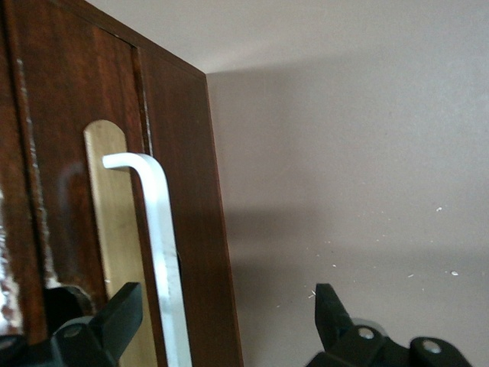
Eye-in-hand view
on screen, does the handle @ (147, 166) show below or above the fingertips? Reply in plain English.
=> In the picture, the handle @ (147, 166) is above the fingertips.
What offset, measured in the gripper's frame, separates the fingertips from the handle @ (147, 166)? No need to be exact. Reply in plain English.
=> To touch the handle @ (147, 166), the robot must shift its gripper 2 inches left, 3 inches up and 0 inches back.
